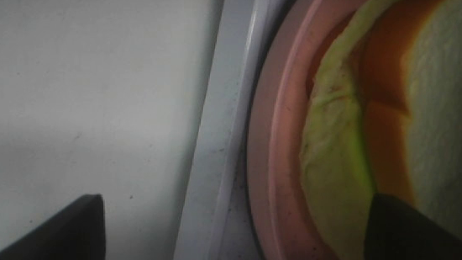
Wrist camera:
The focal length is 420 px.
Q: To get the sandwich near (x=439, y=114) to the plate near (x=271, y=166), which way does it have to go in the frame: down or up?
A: Down
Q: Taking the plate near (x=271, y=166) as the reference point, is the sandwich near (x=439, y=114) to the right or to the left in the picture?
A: Right
